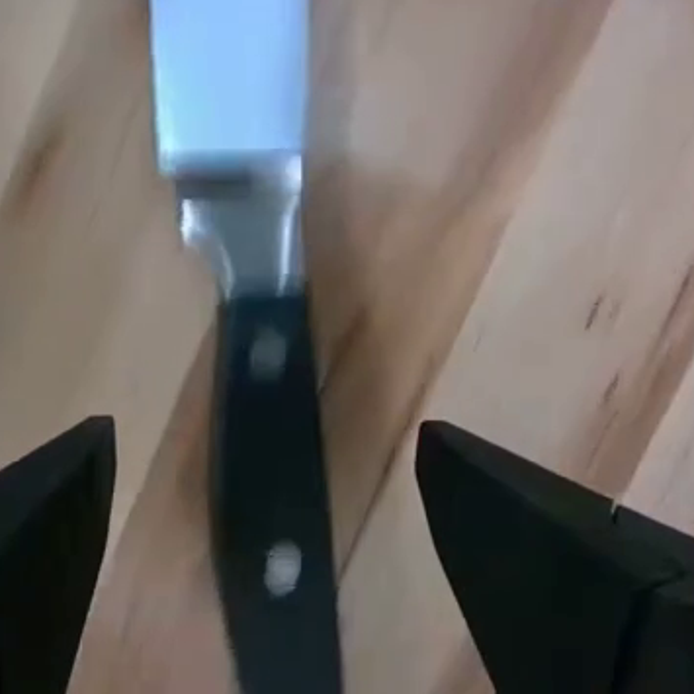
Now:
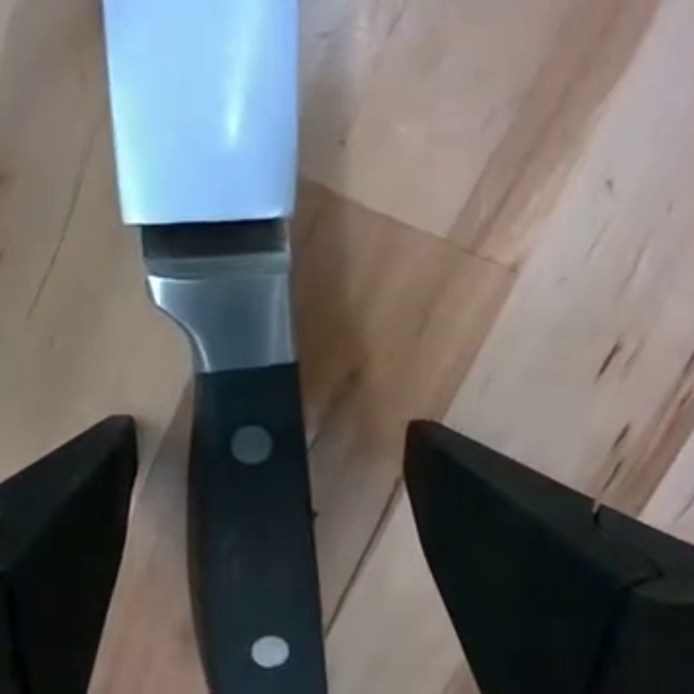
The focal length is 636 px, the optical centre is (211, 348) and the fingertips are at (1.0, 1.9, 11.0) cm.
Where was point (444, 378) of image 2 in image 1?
[441, 328]
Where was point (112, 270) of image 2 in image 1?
[145, 233]
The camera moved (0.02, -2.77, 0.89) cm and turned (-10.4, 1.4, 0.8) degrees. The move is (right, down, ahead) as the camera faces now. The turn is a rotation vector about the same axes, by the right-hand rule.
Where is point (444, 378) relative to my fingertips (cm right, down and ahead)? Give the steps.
Match in image 1: (441, 328)
Lens distortion: small
With the camera's turn undone = (441, 328) rotated by (10.4, -1.4, -0.8) degrees = (427, 208)
Parallax in y = 208 − 378 = -170 px
Pixels from centre = 208 − 348 = -140 px
Depth = (focal length × move down − pixels from centre × move ahead) ÷ parallax = (636 × (-2.77) − (-140) × 0.89) ÷ (-170) = (-1761.72 − (-124.6)) ÷ (-170) = -1637.12 ÷ (-170) = 9.6 cm
Right of the camera = (x − centre x) × depth ÷ focal length = (444 − 211) × 9.6 ÷ 636 = 3.5 cm
Down from the camera = (y − centre y) × depth ÷ focal length = (378 − 348) × 9.6 ÷ 636 = 0.5 cm
From the fingertips = (right, down, depth) − fingertips = (3.5, 0.5, 9.6) − (1.0, 1.9, 11.0) = (2.5, -1.4, -1.4) cm
Between the fingers? maybe
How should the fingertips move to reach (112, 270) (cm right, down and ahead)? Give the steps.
Match in image 1: (145, 233)
Lens distortion: small
With the camera's turn undone = (145, 233) rotated by (10.4, -1.4, -0.8) degrees = (123, 109)
Parallax in y = 109 − 270 = -161 px
Pixels from centre = 109 − 348 = -239 px
Depth = (focal length × move down − pixels from centre × move ahead) ÷ parallax = (636 × (-2.77) − (-239) × 0.89) ÷ (-161) = (-1761.72 − (-212.71)) ÷ (-161) = -1549.01 ÷ (-161) = 9.6 cm
Right of the camera = (x − centre x) × depth ÷ focal length = (112 − 211) × 9.6 ÷ 636 = -1.5 cm
Down from the camera = (y − centre y) × depth ÷ focal length = (270 − 348) × 9.6 ÷ 636 = -1.2 cm
From the fingertips = (right, down, depth) − fingertips = (-1.5, -1.2, 9.6) − (1.0, 1.9, 11.0) = (-2.5, -3.1, -1.4) cm
Between the fingers? no
